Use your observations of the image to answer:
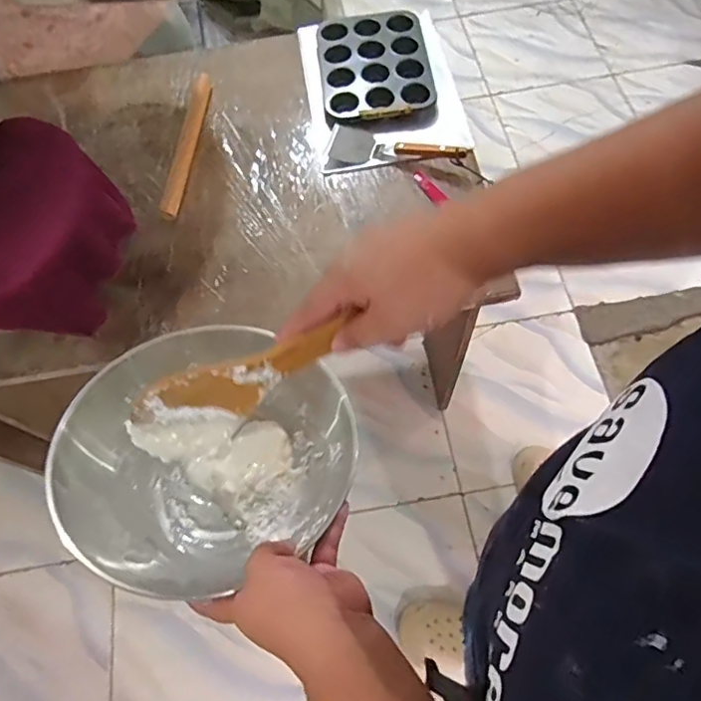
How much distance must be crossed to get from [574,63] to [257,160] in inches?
52.82

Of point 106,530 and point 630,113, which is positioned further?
point 630,113

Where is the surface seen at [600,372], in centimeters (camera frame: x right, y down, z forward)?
(59.9, 5.3, 134.8)

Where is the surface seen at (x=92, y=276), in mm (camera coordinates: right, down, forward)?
(-330, -95, 702)

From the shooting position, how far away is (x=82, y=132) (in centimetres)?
91.4

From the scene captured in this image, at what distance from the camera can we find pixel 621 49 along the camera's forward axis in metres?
1.74

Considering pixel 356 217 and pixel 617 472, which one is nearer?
pixel 617 472

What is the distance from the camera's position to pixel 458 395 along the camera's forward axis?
1.33 meters

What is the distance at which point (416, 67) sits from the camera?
0.94 metres

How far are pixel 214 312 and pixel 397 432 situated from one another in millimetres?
645

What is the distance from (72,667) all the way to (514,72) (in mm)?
1973

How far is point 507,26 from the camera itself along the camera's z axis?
1.83 m

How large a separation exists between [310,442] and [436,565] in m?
0.81

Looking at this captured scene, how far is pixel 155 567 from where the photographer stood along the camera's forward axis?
0.46m

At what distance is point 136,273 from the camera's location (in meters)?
0.82

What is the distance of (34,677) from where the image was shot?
1.17m

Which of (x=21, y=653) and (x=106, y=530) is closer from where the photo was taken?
(x=106, y=530)

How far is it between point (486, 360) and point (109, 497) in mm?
1048

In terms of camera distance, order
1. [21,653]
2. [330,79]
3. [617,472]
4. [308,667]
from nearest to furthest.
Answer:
[617,472] → [308,667] → [330,79] → [21,653]

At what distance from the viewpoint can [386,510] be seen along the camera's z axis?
125.5cm

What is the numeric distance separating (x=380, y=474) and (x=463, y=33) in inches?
59.15

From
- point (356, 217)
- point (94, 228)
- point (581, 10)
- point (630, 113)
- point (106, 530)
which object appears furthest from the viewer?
point (581, 10)

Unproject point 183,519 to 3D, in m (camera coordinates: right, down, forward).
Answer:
(-0.151, 0.153, 0.509)
